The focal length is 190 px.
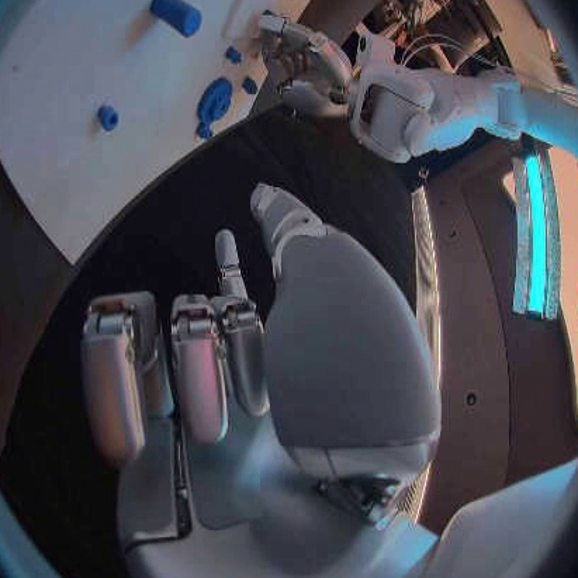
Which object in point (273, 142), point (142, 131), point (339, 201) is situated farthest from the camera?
point (339, 201)

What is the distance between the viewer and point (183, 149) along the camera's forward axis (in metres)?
0.226

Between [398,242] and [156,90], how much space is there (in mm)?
1879

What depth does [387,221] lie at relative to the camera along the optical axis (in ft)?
4.991

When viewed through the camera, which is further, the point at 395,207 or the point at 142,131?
the point at 395,207

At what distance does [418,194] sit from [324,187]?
214.2cm

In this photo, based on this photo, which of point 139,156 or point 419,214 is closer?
point 139,156

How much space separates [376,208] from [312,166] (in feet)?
2.330

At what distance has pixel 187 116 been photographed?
0.590ft

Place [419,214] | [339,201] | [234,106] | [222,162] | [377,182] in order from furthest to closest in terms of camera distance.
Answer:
[419,214]
[377,182]
[339,201]
[222,162]
[234,106]

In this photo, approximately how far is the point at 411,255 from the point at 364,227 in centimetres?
91.7

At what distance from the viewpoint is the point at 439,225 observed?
1.802m

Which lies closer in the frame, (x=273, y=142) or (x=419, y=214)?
(x=273, y=142)

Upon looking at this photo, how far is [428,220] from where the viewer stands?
1.941m

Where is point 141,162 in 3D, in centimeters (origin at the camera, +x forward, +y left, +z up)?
(15.8, 17.1, 11.7)

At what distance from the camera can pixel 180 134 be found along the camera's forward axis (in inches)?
7.65

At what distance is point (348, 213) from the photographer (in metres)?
1.143

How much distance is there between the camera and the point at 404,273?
4.964ft

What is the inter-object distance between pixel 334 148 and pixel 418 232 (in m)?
1.437

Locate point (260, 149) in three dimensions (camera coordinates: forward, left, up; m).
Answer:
(0.811, 0.132, 0.540)

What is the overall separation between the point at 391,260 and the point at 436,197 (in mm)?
1539

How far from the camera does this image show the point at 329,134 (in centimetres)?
126.8

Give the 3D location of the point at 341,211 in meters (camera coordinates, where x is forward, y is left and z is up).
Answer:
(1.097, -0.321, 0.376)
